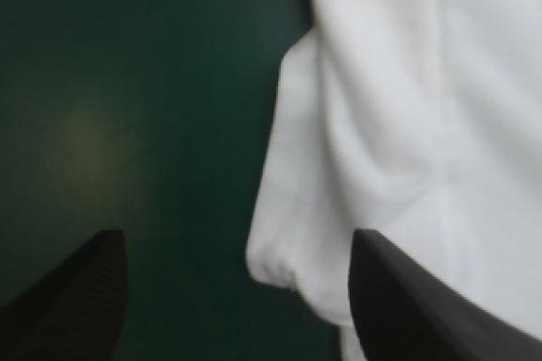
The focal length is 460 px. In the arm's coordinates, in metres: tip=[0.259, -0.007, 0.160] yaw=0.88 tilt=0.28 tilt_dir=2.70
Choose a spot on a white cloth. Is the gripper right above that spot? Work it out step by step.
White cloth: at (406, 137)
Spot straight below the gripper: (252, 197)
Gap right in the image ≈ 0.058 m
Gap up in the image ≈ 0.025 m
Image right, in the arm's axes = (cos(yaw), sin(yaw)) = (cos(0.88), sin(0.88)) = (0.637, 0.771)
Image up, in the arm's axes = (-sin(yaw), cos(yaw)) = (-0.771, 0.637)
Move = gap right × image right + gap up × image up = 0.058 × (0.637, 0.771) + 0.025 × (-0.771, 0.637) = (0.018, 0.061) m
Goal = tip + move = (0.259, -0.007) + (0.018, 0.061) = (0.277, 0.054) m
Distance to move = √(0.018² + 0.061²) = 0.064 m
Lined up (within 0.02 m)? 0.064 ≥ 0.02, so no
